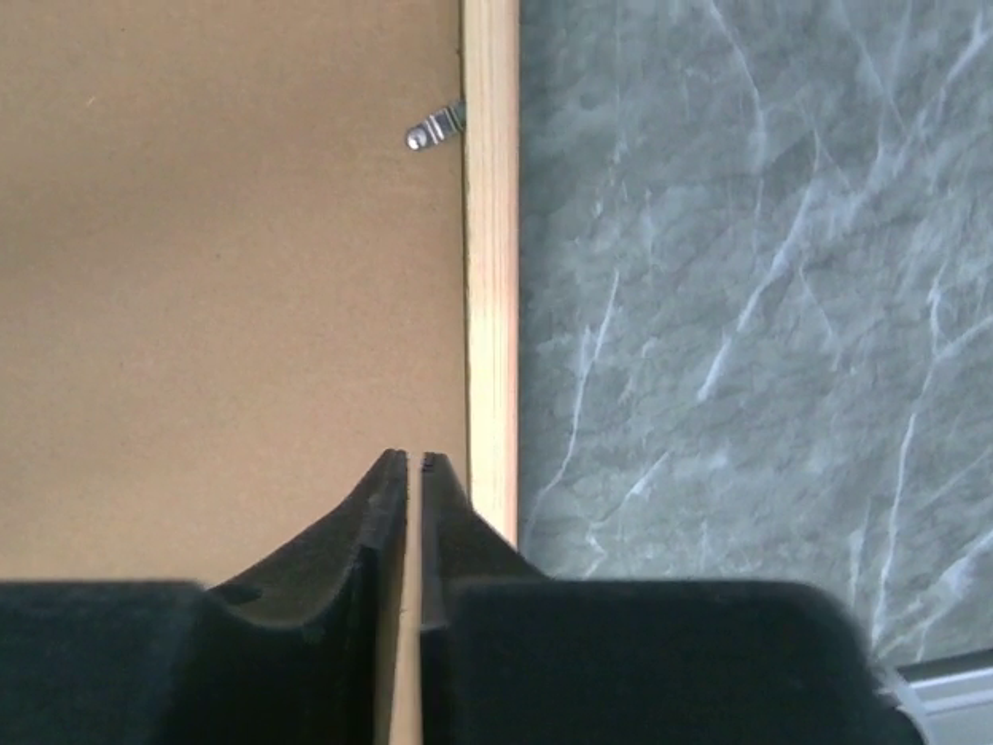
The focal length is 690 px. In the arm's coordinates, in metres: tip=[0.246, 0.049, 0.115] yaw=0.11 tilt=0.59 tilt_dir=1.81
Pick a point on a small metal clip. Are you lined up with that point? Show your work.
Small metal clip: pixel (438, 128)
Where the gripper would land: (449, 349)
Offset right in the picture ≈ -0.004 m
Offset up in the picture ≈ 0.075 m
Picture right, in the arm's axes = (cos(yaw), sin(yaw)) = (cos(0.11), sin(0.11)) = (0.994, 0.110)
Picture up, in the arm's axes = (-sin(yaw), cos(yaw)) = (-0.110, 0.994)
Move = offset right × picture right + offset up × picture up = -0.004 × (0.994, 0.110) + 0.075 × (-0.110, 0.994) = (-0.012, 0.074) m
Goal = tip + move = (0.246, 0.049) + (-0.012, 0.074) = (0.234, 0.123) m
Length of the move = √((-0.012)² + 0.074²) = 0.075 m
Lined up (within 0.02 m)? 0.075 ≥ 0.02, so no
